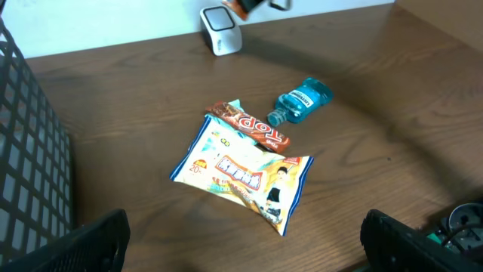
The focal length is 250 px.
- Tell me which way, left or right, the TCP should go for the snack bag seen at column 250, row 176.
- Right.
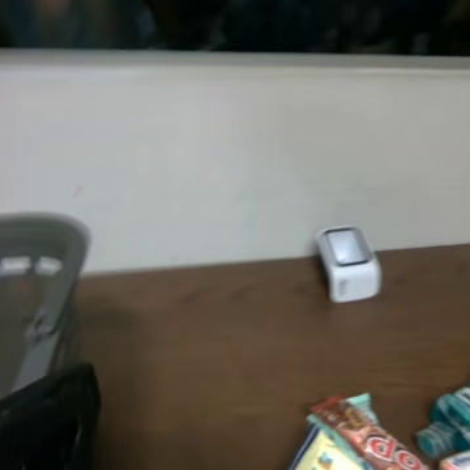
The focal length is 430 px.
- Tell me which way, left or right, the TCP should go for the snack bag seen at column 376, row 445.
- Right.
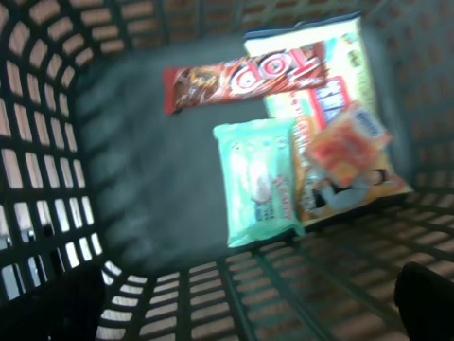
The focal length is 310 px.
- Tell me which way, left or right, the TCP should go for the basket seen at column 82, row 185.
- Left.
